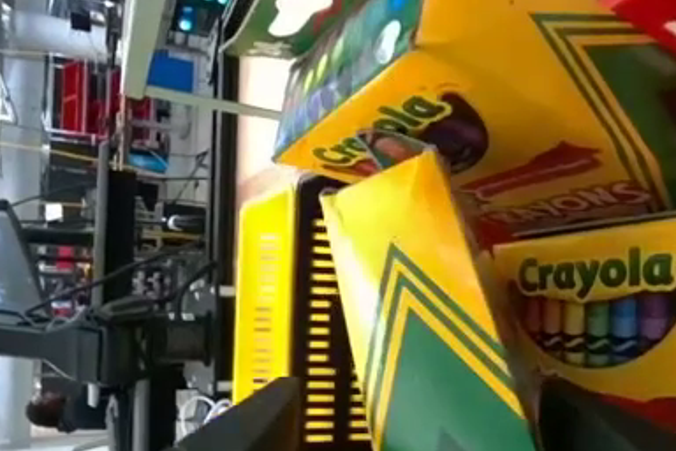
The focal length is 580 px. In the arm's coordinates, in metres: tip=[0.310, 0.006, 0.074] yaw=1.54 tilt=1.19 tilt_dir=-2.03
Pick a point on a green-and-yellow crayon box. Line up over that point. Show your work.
Green-and-yellow crayon box: at (446, 388)
Spot straight below the gripper: (636, 389)
Error right in the image ≈ 0.016 m, ignoring height (the point only appears left of the landing spot because of the viewpoint)
Error up in the image ≈ 0.004 m
Image right, in the arm's axes = (cos(yaw), sin(yaw)) = (cos(1.54), sin(1.54)) = (0.031, 1.000)
Image up, in the arm's axes = (-sin(yaw), cos(yaw)) = (-1.000, 0.031)
Move = error right * image right + error up * image up = 0.016 * (0.031, 1.000) + 0.004 * (-1.000, 0.031) = (-0.004, 0.016) m
Target = tip + move = (0.310, 0.006) + (-0.004, 0.016) = (0.306, 0.022) m
Distance to move = sqrt((-0.004)^2 + 0.016^2) = 0.016 m
Lined up before moving (within 0.02 m)? 0.016 < 0.02, so yes
